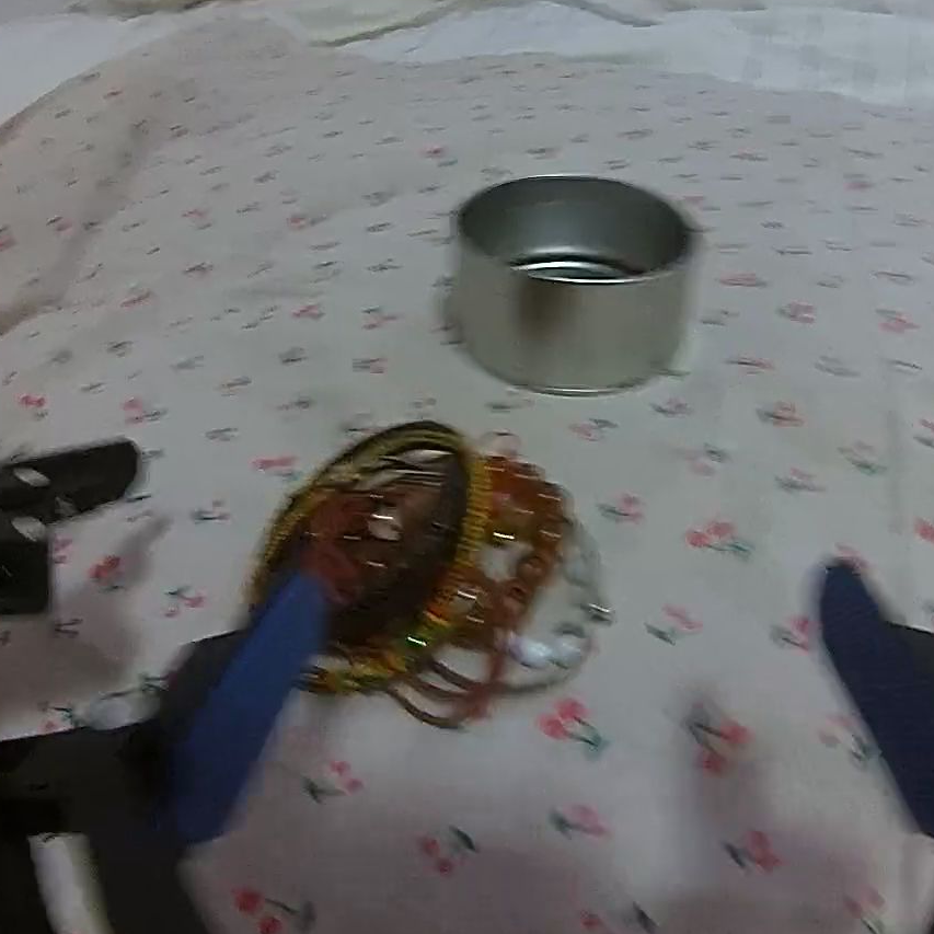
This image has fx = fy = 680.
**In a vertically flipped version of this photo, is the small metal bowl near x=608, y=297 on the right or left?**
right

**With the camera held level facing north, which way from centre lies the small metal bowl near x=608, y=297, west or east?**
east

